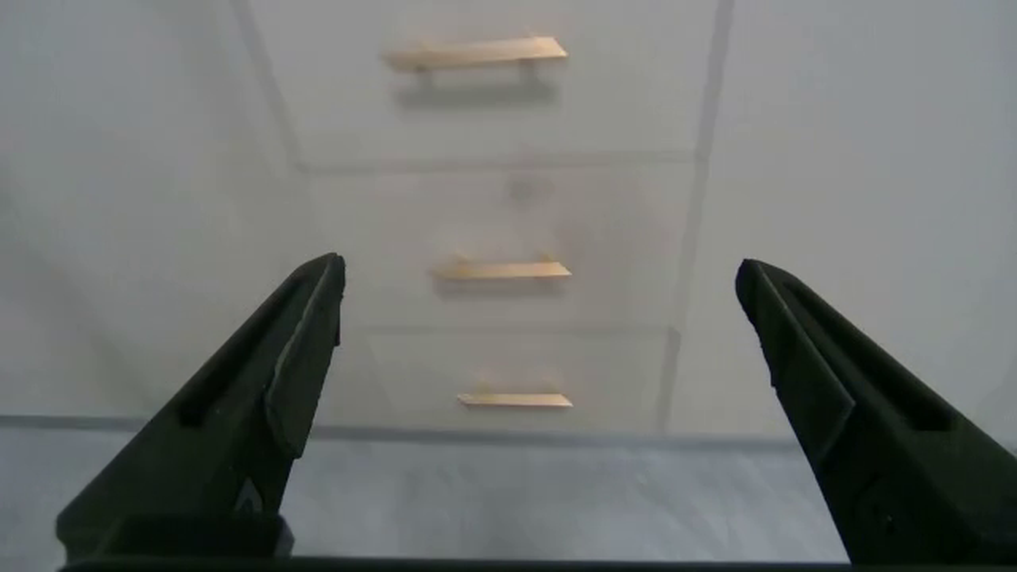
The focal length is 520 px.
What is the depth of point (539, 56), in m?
0.422
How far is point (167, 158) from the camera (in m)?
0.530
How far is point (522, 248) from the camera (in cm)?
55.9
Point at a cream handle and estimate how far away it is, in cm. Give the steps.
Position in the image: (525, 48)
Edge pixels: (387, 61), (559, 46)
Apparent size = √((559 - 387)² + (61 - 46)²) = 173 px
Actual size ≈ 14.7 cm
Distance from the camera = focal length · actual size / apparent size = 520 · 14.7 / 173 = 44.2 cm
